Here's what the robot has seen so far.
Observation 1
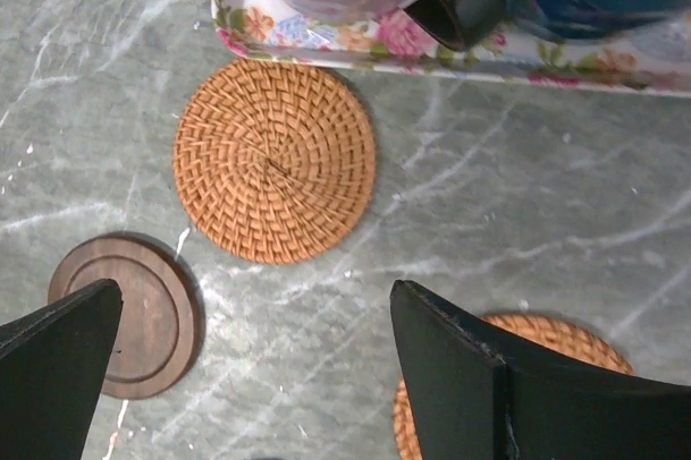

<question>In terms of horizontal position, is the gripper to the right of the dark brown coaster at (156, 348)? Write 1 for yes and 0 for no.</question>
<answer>1</answer>
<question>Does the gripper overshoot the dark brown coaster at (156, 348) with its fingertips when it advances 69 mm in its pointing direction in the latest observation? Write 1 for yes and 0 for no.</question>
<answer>1</answer>
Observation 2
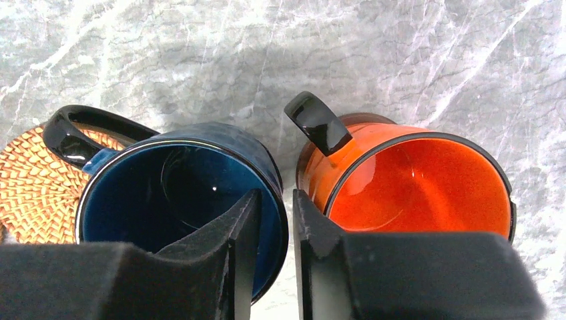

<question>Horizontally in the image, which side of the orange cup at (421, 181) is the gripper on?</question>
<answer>Left.</answer>
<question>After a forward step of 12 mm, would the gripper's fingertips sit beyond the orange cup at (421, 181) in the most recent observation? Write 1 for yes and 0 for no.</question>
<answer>0</answer>
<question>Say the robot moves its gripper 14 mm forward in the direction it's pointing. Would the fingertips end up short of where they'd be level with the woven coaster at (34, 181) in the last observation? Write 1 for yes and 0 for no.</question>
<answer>1</answer>
